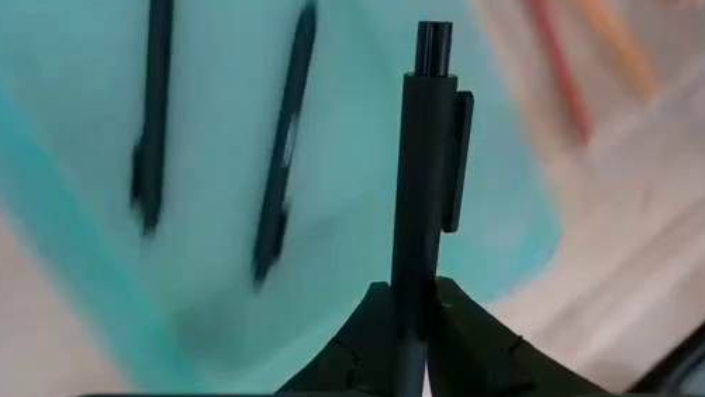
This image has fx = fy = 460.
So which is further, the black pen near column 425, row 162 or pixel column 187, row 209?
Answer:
pixel column 187, row 209
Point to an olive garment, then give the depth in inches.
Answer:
can't see any olive garment
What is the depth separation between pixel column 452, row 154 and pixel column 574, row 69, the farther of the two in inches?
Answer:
~7.7 inches
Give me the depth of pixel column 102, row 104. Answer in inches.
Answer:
~8.0 inches
